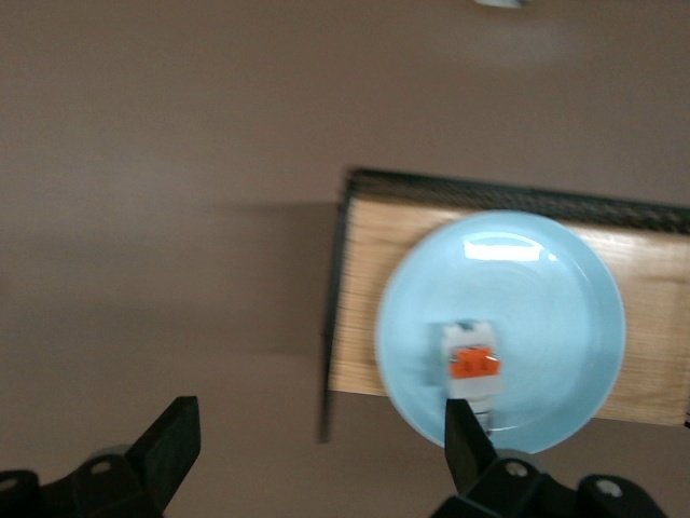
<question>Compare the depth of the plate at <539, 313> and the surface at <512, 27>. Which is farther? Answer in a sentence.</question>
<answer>Of the plate at <539, 313> and the surface at <512, 27>, the more remote from the camera is the surface at <512, 27>.</answer>
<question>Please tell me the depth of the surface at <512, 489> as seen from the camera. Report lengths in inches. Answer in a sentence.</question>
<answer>The distance from the camera to the surface at <512, 489> is 3.8 inches.</answer>
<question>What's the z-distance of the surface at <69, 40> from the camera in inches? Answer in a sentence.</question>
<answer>The range from the camera to the surface at <69, 40> is 17.8 inches.</answer>
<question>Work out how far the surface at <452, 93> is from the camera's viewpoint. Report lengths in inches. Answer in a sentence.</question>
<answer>The z-distance from the camera to the surface at <452, 93> is 18.3 inches.</answer>
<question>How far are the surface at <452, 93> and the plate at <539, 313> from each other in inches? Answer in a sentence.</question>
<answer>A straight line from the surface at <452, 93> to the plate at <539, 313> would be 10.6 inches long.</answer>
